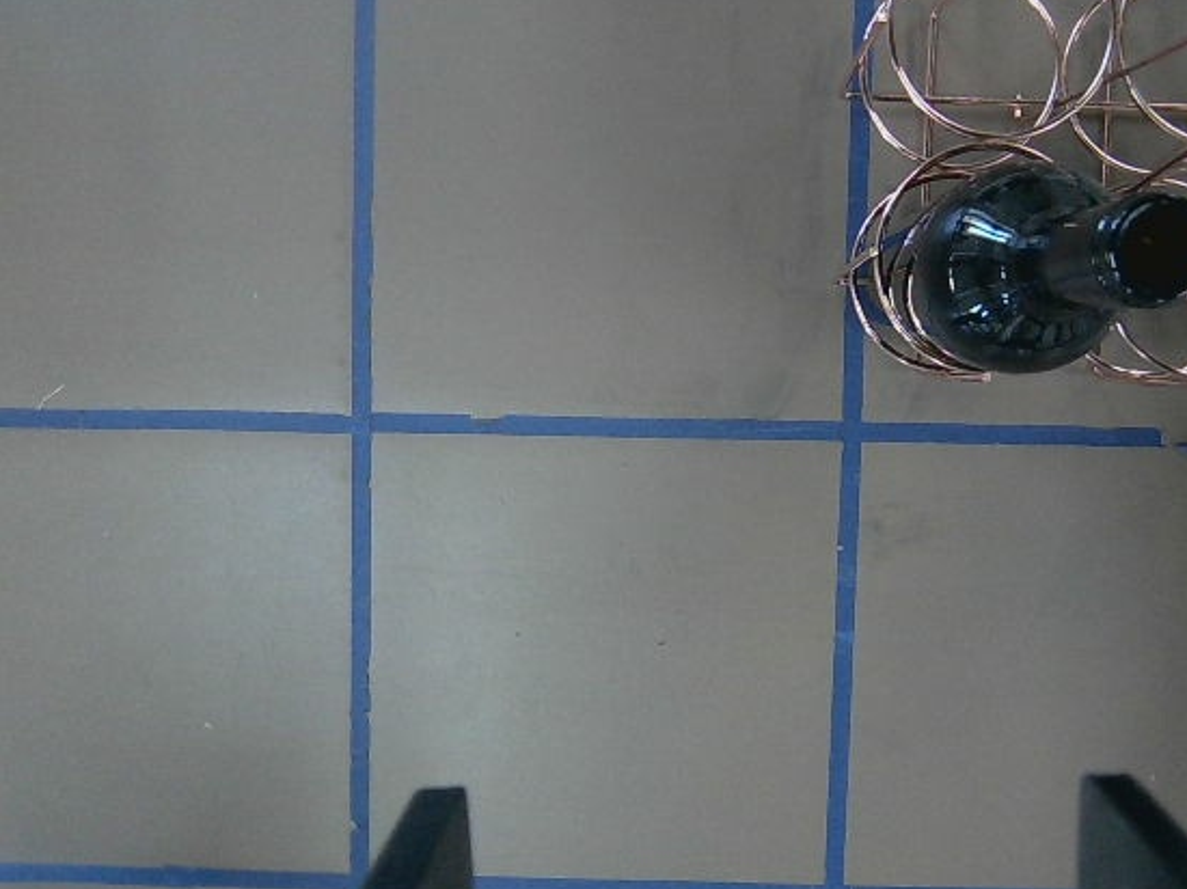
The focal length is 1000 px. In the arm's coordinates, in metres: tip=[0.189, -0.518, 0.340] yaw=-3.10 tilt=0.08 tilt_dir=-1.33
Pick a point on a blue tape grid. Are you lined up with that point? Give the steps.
Blue tape grid: pixel (594, 430)
Spot straight below the gripper: (731, 542)
Error right in the image ≈ -0.068 m
Error up in the image ≈ 0.058 m
Image right, in the arm's axes = (cos(yaw), sin(yaw)) = (cos(-3.10), sin(-3.10)) = (-0.999, -0.042)
Image up, in the arm's axes = (-sin(yaw), cos(yaw)) = (0.042, -0.999)
Move = error right · image right + error up · image up = -0.068 · (-0.999, -0.042) + 0.058 · (0.042, -0.999) = (0.070, -0.055) m
Target = tip + move = (0.189, -0.518) + (0.070, -0.055) = (0.259, -0.573) m
Distance to move = √(0.070² + (-0.055)²) = 0.089 m
Lined up (within 0.02 m)? 0.089 ≥ 0.02, so no
